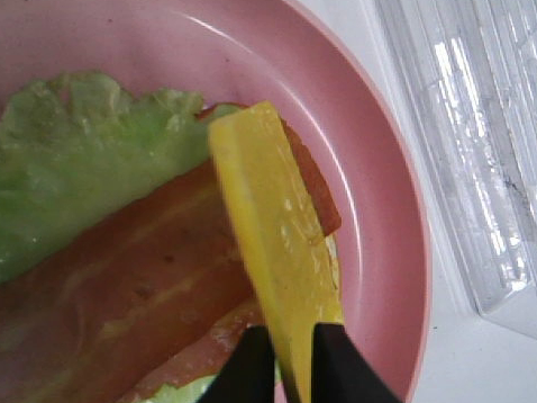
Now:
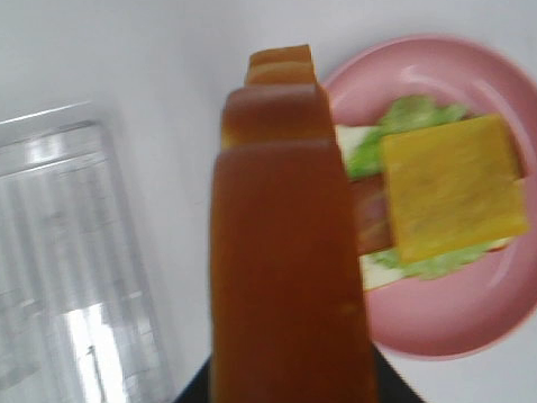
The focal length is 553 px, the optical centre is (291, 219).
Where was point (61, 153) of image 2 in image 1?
out of view
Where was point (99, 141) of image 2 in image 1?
out of view
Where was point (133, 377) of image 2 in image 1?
out of view
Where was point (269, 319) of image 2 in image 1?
moved
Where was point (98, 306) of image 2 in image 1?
out of view
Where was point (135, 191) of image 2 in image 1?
out of view
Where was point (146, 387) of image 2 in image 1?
out of view
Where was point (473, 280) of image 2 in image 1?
out of view
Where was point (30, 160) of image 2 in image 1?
out of view
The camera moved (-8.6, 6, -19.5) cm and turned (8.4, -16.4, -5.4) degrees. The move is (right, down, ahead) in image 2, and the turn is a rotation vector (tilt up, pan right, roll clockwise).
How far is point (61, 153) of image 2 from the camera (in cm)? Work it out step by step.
Match in image 1: out of view, so can't triangulate
Depth ≈ 33.7 cm
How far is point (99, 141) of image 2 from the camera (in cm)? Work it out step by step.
Match in image 1: out of view, so can't triangulate
Depth ≈ 34.3 cm
